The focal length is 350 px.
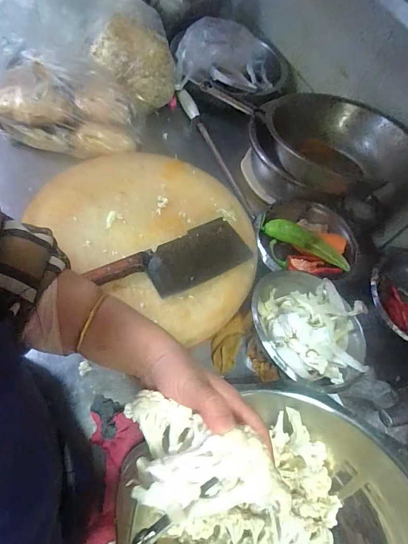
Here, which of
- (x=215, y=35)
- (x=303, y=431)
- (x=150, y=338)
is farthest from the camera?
(x=215, y=35)

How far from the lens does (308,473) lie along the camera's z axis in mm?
471

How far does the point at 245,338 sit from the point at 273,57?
73.8cm

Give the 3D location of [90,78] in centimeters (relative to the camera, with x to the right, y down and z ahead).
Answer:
(-23.6, -39.2, 69.2)

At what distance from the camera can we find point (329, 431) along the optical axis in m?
0.57

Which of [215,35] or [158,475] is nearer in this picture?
[158,475]

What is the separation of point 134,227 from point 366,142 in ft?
1.62

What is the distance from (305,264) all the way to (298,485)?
37.1cm

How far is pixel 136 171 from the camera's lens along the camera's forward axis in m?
0.67

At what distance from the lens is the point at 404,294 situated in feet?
2.39

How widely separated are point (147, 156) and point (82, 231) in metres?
0.22

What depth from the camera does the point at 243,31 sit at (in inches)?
33.16

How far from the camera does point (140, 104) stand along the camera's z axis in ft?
2.60

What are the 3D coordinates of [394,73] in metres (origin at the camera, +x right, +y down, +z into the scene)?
(0.390, -0.413, 0.772)

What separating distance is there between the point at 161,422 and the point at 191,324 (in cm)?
24.2

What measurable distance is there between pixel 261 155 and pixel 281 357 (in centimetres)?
41.1

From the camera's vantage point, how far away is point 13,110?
64.1cm

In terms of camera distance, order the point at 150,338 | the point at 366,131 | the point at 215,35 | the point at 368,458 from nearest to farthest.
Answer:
1. the point at 150,338
2. the point at 368,458
3. the point at 366,131
4. the point at 215,35

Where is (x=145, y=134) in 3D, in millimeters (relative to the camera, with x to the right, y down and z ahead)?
(-136, -304, 762)

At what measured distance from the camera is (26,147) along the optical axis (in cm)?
72.6

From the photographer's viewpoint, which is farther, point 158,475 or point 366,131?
point 366,131

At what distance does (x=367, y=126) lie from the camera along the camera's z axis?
0.73 m

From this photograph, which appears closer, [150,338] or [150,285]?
[150,338]
